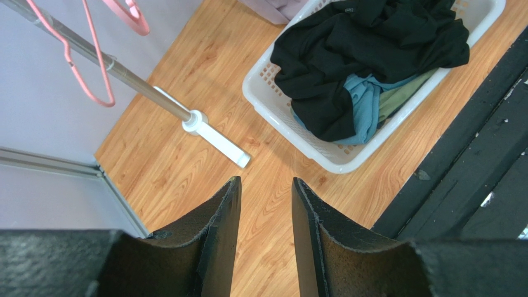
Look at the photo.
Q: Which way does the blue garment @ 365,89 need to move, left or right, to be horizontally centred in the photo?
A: left
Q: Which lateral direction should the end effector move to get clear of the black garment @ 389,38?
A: left
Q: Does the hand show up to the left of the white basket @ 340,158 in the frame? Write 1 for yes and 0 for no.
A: 1
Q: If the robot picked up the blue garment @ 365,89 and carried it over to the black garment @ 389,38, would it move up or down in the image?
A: up
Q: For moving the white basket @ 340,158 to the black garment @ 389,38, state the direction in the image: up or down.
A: up
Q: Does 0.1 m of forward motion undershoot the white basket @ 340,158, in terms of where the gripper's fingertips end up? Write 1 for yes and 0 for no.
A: 1
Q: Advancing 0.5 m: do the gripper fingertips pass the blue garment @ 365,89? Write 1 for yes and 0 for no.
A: 1
